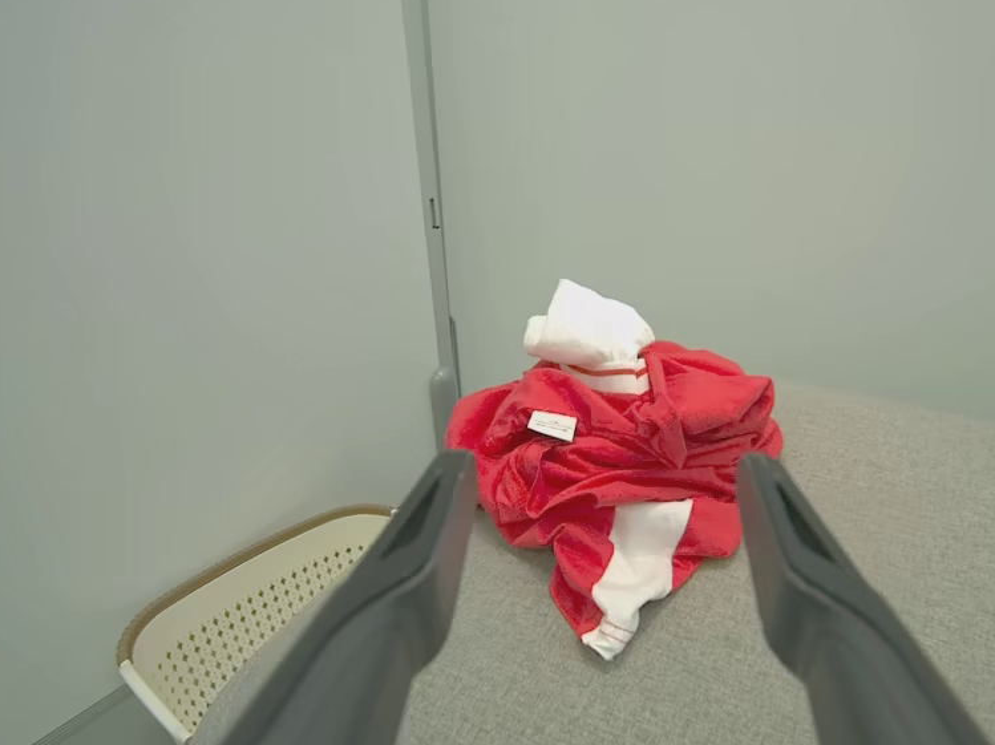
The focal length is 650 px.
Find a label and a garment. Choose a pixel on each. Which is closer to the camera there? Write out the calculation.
Label: pixel (554, 424), depth ≈ 36.3 cm
Garment: pixel (618, 497), depth ≈ 31.7 cm
Compare the depths: 31.7 < 36.3
Answer: garment
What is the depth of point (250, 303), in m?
0.61
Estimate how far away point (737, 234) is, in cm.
81.9
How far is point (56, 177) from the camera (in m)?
0.45
